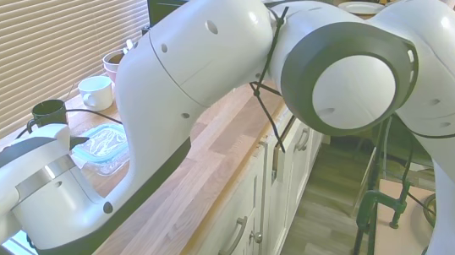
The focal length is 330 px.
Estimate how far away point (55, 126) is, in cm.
59.6
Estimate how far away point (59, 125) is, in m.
0.603
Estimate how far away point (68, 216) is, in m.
0.413
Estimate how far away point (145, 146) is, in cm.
35.1
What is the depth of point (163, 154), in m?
0.355
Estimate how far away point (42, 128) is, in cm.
58.2
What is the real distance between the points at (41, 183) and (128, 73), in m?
0.200
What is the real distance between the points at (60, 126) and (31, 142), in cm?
17.0
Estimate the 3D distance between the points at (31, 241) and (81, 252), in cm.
21.4
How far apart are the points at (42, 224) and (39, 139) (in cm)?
10.4
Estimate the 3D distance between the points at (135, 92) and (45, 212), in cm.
21.1
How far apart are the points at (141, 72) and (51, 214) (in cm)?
22.9
